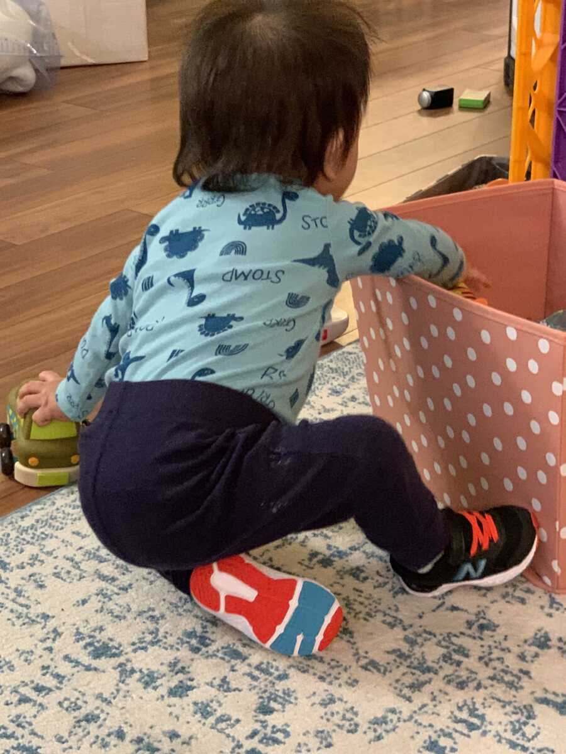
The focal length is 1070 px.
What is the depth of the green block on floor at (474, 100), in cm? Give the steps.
Opposite edges: (458, 101), (490, 100)
Physical size ≈ 7.9 cm
Apparent size = √((490 - 458)² + (101 - 100)²) = 32 px
Distance from the camera = focal length · physical size / apparent size = 1070 · 7.9 / 32 = 264.2 cm
